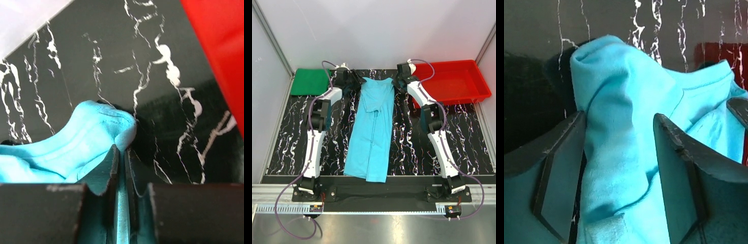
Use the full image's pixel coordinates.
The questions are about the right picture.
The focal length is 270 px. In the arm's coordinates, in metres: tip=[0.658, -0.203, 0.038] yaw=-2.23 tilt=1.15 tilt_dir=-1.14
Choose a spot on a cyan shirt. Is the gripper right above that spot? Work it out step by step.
Cyan shirt: at (621, 77)
Spot straight below the gripper: (616, 120)
Error right in the picture ≈ 0.000 m
Error up in the picture ≈ 0.024 m
Picture right, in the arm's axes = (cos(yaw), sin(yaw)) = (cos(-2.23), sin(-2.23)) = (-0.612, -0.790)
Picture up, in the arm's axes = (-sin(yaw), cos(yaw)) = (0.790, -0.612)
Move = error right × picture right + error up × picture up = 0.000 × (-0.612, -0.790) + 0.024 × (0.790, -0.612) = (0.019, -0.015) m
Goal = tip + move = (0.658, -0.203) + (0.019, -0.015) = (0.677, -0.218) m
Distance to move = √(0.019² + (-0.015)²) = 0.024 m
Lined up (within 0.02 m)? 0.024 ≥ 0.02, so no
